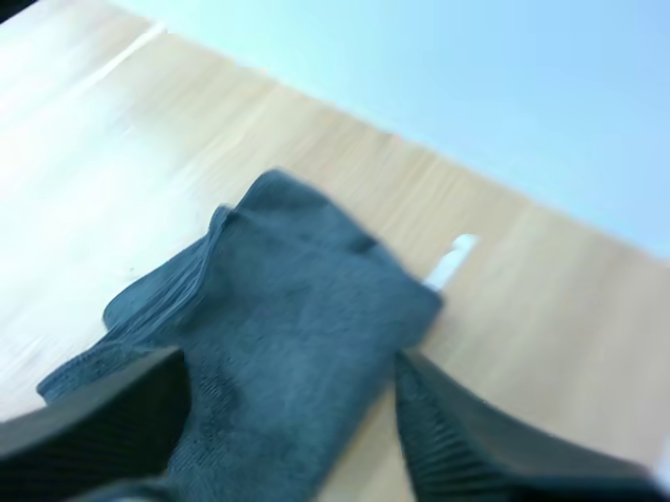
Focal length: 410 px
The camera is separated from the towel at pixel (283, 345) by 26.3 centimeters.
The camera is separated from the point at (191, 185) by 36.2 centimeters.
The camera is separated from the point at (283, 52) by 38.2 centimeters.
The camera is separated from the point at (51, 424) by 7.0 centimeters.
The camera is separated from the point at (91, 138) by 41.0 centimeters.
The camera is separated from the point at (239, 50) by 43.0 centimeters.
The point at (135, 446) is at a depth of 9.2 centimeters.
